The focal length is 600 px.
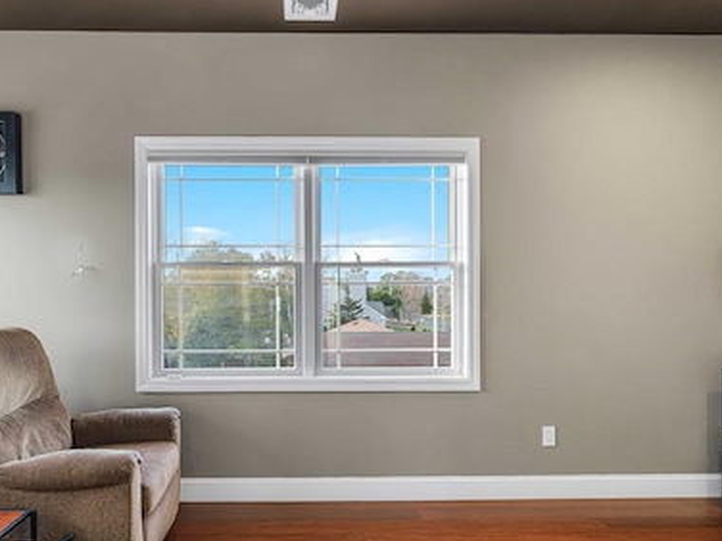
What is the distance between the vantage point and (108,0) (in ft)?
9.79

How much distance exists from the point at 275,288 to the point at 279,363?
0.45m

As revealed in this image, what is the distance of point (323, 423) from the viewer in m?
3.47

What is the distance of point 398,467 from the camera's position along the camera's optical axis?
3.50 m

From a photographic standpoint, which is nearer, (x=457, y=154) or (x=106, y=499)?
(x=106, y=499)

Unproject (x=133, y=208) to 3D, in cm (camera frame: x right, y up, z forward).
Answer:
(-131, 36, 337)

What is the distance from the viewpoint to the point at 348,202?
11.8 feet

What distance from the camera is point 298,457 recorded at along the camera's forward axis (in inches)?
136

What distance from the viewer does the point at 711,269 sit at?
147 inches

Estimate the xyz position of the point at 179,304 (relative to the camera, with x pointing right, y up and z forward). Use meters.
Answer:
(-1.09, -0.20, 3.50)

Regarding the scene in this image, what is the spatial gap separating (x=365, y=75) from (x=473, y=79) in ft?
2.05

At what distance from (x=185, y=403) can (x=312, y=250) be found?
1.15 m

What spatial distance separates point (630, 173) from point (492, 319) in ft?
3.83

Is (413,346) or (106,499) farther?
(413,346)

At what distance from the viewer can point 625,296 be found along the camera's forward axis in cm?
369

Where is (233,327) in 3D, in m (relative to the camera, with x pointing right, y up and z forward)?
(-0.77, -0.34, 3.54)

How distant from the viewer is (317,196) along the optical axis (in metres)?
3.55

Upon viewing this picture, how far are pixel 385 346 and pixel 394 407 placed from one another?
0.37 meters

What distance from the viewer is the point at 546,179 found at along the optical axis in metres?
3.64

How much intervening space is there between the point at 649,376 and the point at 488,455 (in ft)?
3.45
